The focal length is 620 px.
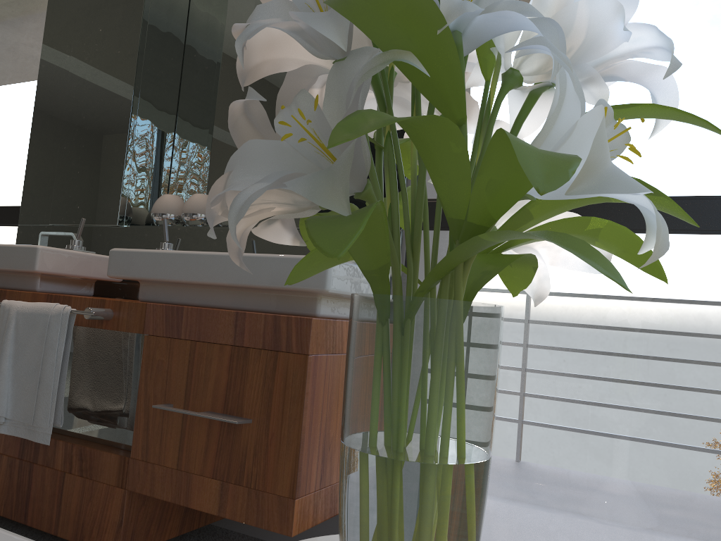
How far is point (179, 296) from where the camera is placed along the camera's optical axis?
1.74m

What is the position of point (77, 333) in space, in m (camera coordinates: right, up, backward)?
(-0.82, -0.20, -1.82)

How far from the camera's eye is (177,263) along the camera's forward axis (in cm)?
169

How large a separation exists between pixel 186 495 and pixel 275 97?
1.27 meters

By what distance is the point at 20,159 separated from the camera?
15.8ft

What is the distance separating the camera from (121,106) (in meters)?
2.43

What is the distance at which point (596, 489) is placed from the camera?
6565 millimetres

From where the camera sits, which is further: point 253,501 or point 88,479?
point 88,479

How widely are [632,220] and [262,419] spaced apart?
103 centimetres

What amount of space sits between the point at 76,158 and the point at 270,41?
2150mm

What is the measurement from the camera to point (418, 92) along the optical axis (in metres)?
0.60

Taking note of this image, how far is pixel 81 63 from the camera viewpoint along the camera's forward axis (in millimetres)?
2571

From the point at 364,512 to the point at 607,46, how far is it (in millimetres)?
467

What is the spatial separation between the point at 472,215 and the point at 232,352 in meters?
1.10

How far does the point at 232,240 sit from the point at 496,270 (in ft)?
0.89

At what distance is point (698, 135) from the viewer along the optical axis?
3822mm

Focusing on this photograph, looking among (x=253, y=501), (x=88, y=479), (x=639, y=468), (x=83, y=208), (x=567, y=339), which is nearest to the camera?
(x=253, y=501)

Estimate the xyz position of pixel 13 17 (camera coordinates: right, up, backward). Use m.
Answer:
(-4.24, 3.01, -7.62)

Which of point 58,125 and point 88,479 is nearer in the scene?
point 88,479

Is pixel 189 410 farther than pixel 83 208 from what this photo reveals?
No

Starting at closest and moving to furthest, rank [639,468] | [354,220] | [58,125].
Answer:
[354,220]
[58,125]
[639,468]

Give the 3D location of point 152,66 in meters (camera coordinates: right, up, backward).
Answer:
(-0.83, 0.79, -2.49)

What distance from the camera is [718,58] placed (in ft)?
12.7
